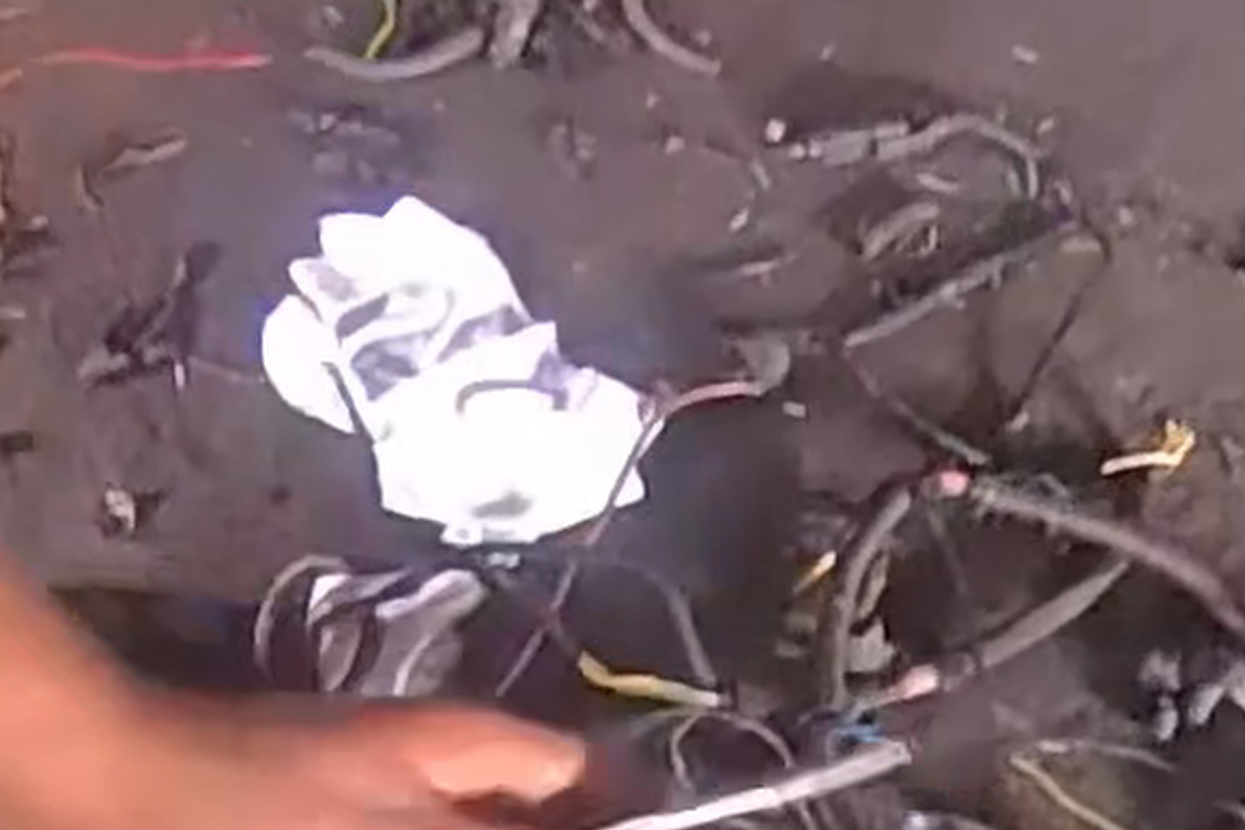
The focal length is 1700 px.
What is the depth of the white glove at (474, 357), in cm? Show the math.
Opposite edges: (331, 214), (625, 507)
Physical size: about 21.8 cm
Apparent size = sqrt((625 - 331)^2 + (507 - 214)^2) = 415 px
Depth = focal length * physical size / apparent size = 1700 * 21.8 / 415 = 89.3 cm
